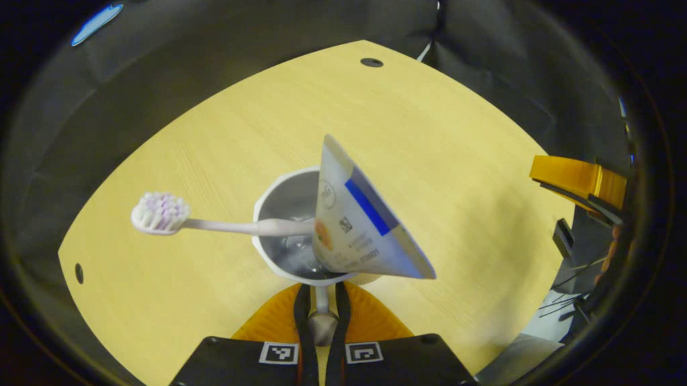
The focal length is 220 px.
From where this photo was taken, how far away is the point at (x=379, y=142), in cm? Leave out the unit.
27.9

From the camera's point of view, is the point at (x=314, y=65) or the point at (x=272, y=223) farther away?
point at (x=314, y=65)

Which is the more distant of the point at (x=249, y=303) and the point at (x=261, y=156)?
point at (x=261, y=156)

How far off is the point at (x=211, y=313) from whoever took this picture, in cm? Leave out the unit.
16.0

Say the depth of the point at (x=282, y=72). I need it in cm. Leave out the unit.
34.9

How far are the point at (x=249, y=303) and the point at (x=211, y=313) from each other, in cm? Leave out the unit.
5.3

